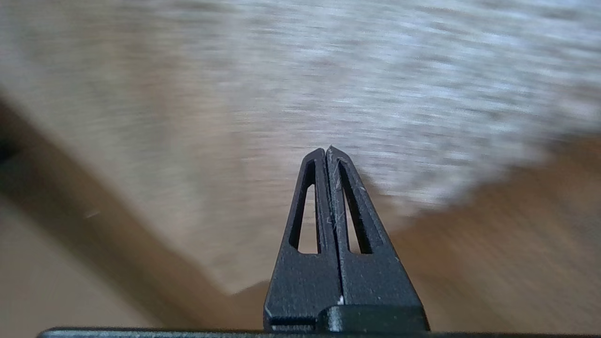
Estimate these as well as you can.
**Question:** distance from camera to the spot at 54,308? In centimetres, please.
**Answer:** ~59.7 centimetres

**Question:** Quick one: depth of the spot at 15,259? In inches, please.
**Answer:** ~23.8 inches

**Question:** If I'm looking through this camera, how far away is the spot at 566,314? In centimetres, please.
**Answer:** ~12.3 centimetres

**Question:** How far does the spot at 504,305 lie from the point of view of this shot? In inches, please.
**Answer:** ~5.5 inches

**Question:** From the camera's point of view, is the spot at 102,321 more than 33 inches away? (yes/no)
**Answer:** no

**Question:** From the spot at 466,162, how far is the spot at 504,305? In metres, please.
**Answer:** ~0.083 metres

